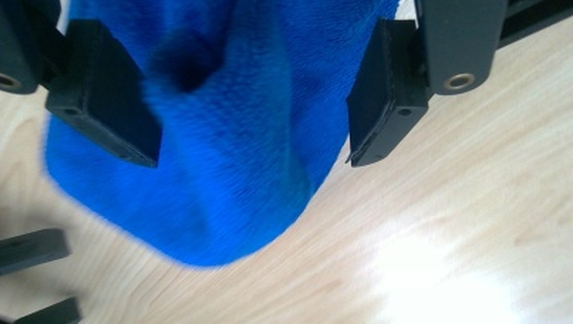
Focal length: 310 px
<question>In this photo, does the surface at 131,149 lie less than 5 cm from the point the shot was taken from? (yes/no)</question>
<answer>No.</answer>
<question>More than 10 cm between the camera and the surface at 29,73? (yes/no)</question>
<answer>No.</answer>
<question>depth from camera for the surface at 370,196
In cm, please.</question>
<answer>18.3 cm.</answer>
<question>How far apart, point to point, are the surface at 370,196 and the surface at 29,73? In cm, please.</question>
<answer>16.3 cm.</answer>
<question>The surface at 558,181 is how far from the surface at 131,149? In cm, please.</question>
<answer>20.7 cm.</answer>
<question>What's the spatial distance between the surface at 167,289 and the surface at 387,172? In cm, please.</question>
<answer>20.6 cm.</answer>
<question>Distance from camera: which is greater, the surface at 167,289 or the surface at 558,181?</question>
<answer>The surface at 167,289.</answer>
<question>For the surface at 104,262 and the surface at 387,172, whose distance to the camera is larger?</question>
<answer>The surface at 104,262.</answer>
